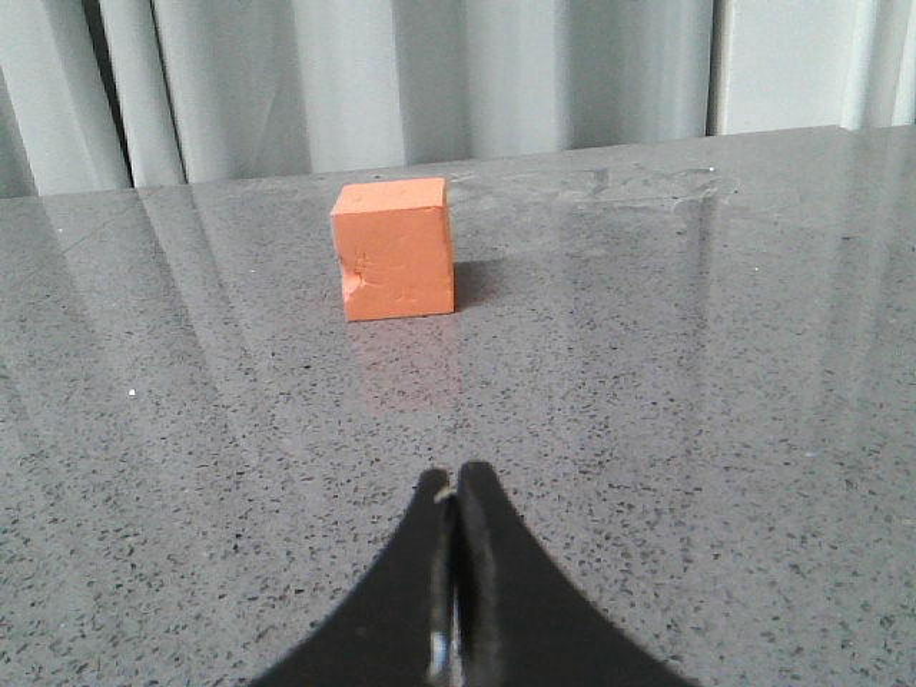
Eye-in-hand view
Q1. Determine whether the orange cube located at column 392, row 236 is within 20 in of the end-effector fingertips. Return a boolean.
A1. true

